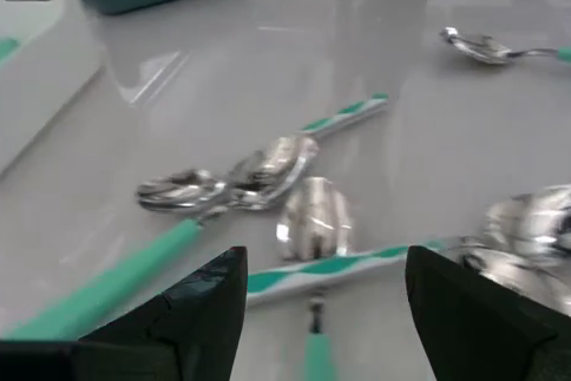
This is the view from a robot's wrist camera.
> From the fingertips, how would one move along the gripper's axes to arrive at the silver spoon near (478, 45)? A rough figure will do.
133mm right, 68mm up and 215mm forward in the gripper frame.
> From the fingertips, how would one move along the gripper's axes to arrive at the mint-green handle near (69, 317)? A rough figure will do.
114mm left, 57mm down and 52mm forward in the gripper frame.
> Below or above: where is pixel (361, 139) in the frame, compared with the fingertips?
Pixel (361, 139) appears above the fingertips in the frame.
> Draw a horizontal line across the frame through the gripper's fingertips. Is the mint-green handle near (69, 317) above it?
No.
